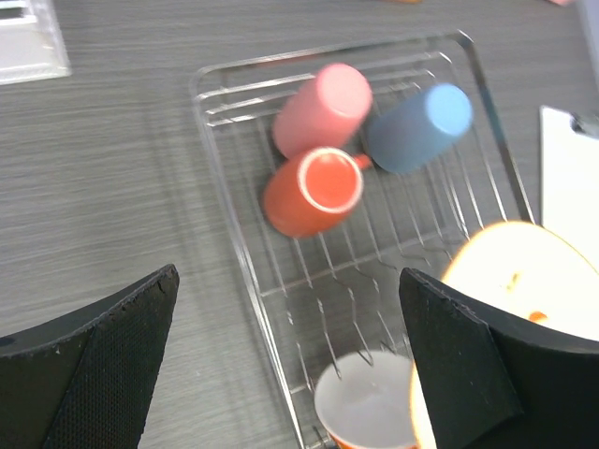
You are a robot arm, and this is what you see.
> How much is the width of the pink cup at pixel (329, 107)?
About 7cm across.
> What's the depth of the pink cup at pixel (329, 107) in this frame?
Somewhere near 32cm.
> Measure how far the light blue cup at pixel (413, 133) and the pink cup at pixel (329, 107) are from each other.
Roughly 10cm in a straight line.
